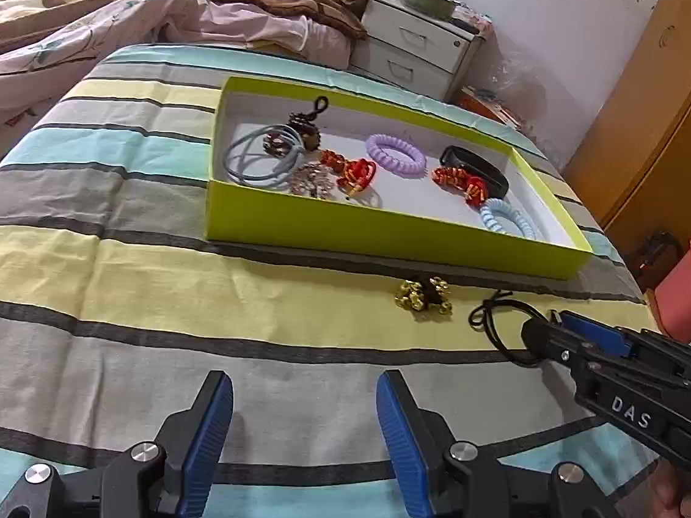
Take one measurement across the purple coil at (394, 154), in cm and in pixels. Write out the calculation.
Physical size: about 5.1 cm
Edges: (366, 140), (425, 170)
Size in the image = sqrt((425 - 366)^2 + (170 - 140)^2) = 66 px
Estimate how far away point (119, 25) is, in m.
0.471
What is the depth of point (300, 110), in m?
0.277
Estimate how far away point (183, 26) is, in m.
0.660
